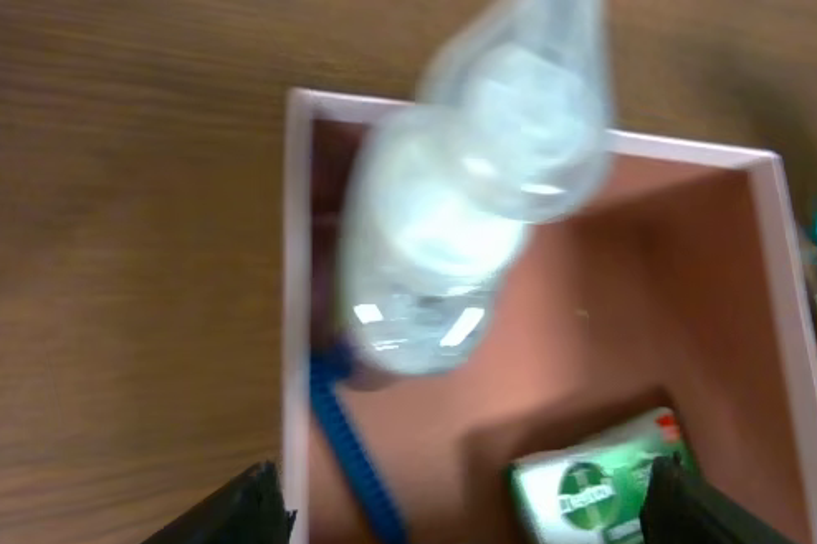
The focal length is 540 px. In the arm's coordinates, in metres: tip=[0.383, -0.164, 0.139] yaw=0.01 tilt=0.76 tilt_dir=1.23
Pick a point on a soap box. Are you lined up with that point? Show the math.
Soap box: at (592, 513)
Going straight down, the gripper lands at: (358, 456)
Error right in the picture ≈ 0.097 m
Error up in the picture ≈ -0.023 m
Picture right, in the arm's axes = (cos(yaw), sin(yaw)) = (cos(0.01), sin(0.01)) = (1.000, 0.010)
Picture up, in the arm's axes = (-sin(yaw), cos(yaw)) = (-0.010, 1.000)
Move = error right · picture right + error up · picture up = 0.097 · (1.000, 0.010) + (-0.023) · (-0.010, 1.000) = (0.097, -0.022) m
Target = tip + move = (0.383, -0.164) + (0.097, -0.022) = (0.480, -0.186) m
Length of the move = √(0.097² + (-0.022)²) = 0.099 m
Lined up (within 0.02 m)? 0.099 ≥ 0.02, so no
